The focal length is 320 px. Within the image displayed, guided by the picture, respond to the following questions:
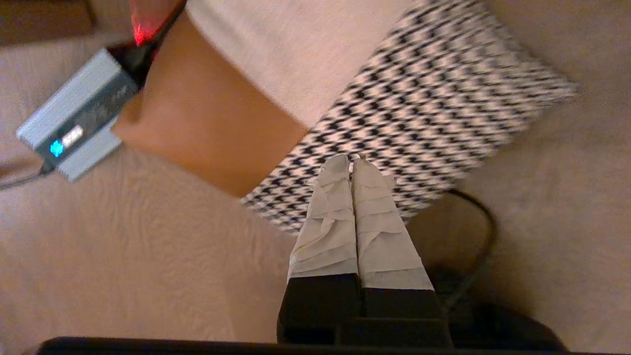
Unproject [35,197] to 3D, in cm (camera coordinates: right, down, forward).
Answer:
(-49.8, 2.9, 56.6)

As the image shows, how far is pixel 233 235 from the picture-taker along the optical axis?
1.979 ft

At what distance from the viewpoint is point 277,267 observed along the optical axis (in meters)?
0.64

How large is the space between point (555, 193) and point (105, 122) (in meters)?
0.74

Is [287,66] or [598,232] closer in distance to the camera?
[287,66]

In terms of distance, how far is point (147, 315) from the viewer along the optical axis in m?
0.70

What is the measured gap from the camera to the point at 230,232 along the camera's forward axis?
0.60 metres

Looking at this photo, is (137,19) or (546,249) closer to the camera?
(137,19)

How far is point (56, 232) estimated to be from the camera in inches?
23.72

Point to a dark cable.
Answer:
[493,230]

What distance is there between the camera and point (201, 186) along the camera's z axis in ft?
1.82

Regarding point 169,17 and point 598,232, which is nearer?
point 169,17

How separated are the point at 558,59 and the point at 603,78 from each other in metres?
0.08

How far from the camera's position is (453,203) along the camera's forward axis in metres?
0.57

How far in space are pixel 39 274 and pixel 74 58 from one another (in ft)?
1.54

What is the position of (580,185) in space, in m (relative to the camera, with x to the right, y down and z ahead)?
(0.467, 0.006, 0.557)

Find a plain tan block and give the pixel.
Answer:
[207,128]

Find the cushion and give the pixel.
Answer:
(418, 114)

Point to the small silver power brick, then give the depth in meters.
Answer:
(74, 124), 0.452 meters

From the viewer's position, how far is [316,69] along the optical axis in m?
0.34

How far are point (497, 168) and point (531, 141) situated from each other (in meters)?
0.07
